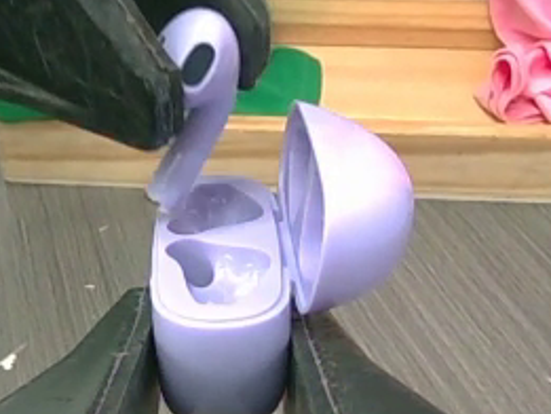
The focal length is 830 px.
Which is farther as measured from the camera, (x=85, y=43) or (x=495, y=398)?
(x=495, y=398)

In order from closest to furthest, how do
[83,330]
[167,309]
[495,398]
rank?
[167,309] → [495,398] → [83,330]

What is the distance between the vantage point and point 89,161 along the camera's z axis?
0.56m

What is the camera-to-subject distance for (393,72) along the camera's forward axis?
696 mm

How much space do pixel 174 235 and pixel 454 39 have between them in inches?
25.04

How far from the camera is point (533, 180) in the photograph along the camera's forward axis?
548 millimetres

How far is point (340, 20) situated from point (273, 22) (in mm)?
58

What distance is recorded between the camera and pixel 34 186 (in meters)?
0.57

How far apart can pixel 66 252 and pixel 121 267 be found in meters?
0.04

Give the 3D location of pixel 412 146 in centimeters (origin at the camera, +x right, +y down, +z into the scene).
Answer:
(8.7, -3.9, 53.7)

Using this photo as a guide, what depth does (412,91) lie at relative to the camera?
2.197ft

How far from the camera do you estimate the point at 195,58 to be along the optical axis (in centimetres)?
12.2

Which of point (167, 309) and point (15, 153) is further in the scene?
point (15, 153)

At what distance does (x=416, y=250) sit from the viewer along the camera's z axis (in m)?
0.52

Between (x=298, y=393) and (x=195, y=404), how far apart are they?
2.1 centimetres

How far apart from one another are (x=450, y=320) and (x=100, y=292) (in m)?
0.20

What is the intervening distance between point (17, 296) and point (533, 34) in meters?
0.46

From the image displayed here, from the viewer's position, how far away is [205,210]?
0.440 feet

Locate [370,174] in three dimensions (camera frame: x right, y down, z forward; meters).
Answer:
(0.013, -0.005, 0.118)

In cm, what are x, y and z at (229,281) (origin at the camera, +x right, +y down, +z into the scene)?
(-0.7, 1.1, 12.3)

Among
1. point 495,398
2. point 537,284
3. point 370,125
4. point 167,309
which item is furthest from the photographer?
point 370,125

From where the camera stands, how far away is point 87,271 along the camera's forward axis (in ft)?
1.62

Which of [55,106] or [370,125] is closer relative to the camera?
[55,106]
